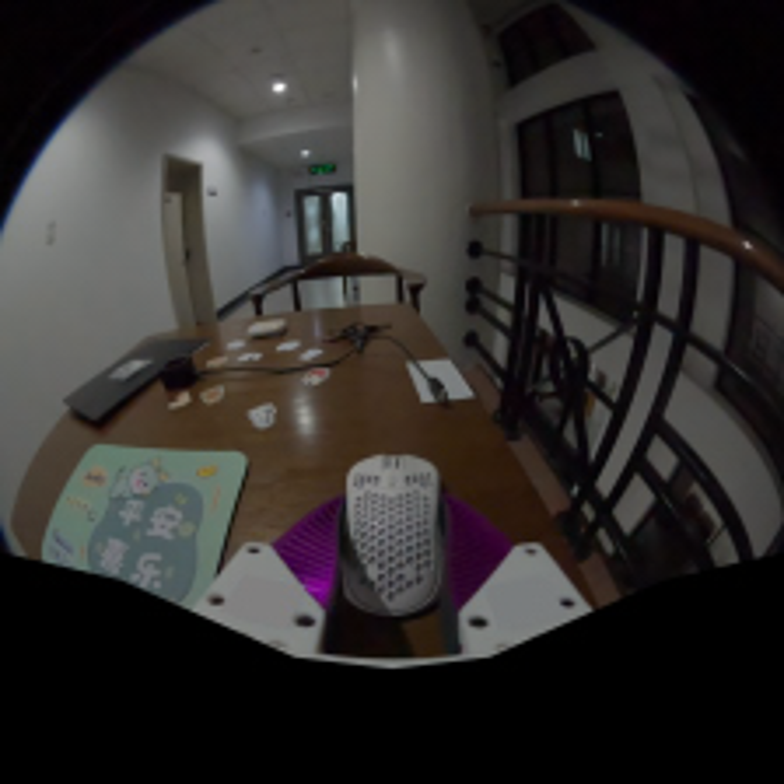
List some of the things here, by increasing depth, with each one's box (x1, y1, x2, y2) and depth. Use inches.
small sticker: [248, 402, 276, 430]; 12.0 in
small sticker: [168, 392, 192, 410]; 13.2 in
black cable: [371, 336, 448, 406]; 13.3 in
small sticker: [200, 385, 224, 406]; 13.5 in
small sticker: [301, 368, 329, 385]; 15.2 in
white paper sheet: [406, 360, 472, 402]; 15.2 in
wooden chair: [248, 252, 427, 315]; 49.7 in

